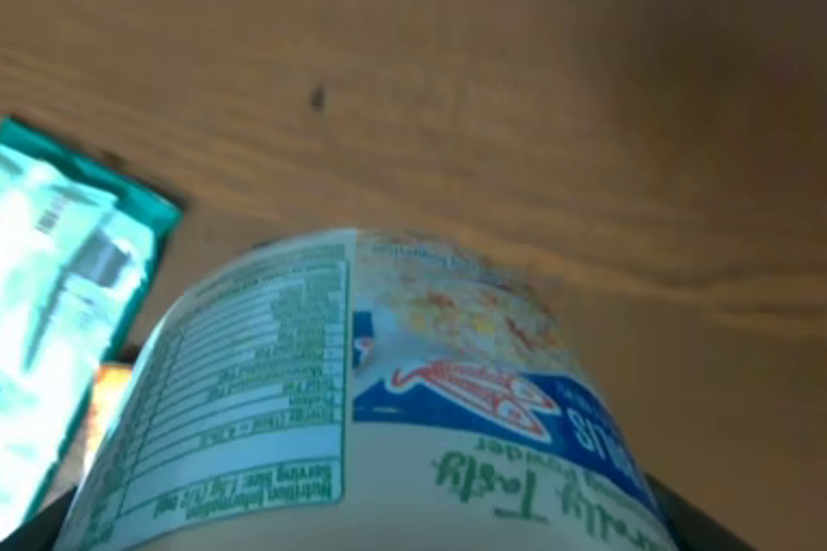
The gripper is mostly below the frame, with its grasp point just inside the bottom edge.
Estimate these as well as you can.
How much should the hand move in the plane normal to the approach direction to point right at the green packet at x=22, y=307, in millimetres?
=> left 196 / down 113
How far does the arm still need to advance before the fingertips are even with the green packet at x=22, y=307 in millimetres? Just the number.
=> 297
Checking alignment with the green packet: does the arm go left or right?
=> left
